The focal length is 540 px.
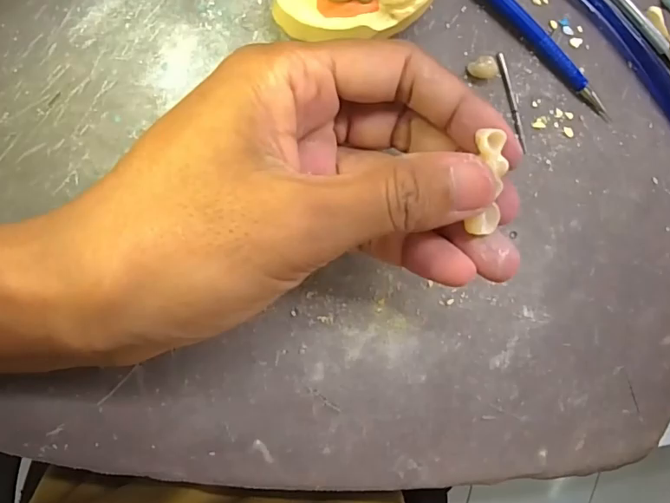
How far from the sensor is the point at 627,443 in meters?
0.239

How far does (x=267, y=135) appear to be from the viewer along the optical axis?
0.434ft

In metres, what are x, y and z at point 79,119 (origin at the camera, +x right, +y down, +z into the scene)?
(-0.090, -0.047, 0.169)

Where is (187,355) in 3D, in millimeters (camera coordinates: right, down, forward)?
(-54, 38, 187)

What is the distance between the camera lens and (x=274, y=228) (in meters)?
0.118

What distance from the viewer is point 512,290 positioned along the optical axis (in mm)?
211

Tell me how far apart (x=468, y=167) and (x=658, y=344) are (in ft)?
0.576

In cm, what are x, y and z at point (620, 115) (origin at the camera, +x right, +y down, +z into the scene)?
(13.1, -6.2, 21.3)

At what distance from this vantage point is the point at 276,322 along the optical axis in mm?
192

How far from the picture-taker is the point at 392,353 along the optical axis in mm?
204

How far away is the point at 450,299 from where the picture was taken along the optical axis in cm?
20.5

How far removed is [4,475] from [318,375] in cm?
38.8

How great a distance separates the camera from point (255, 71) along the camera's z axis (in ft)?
0.434

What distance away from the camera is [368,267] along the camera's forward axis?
0.197 m
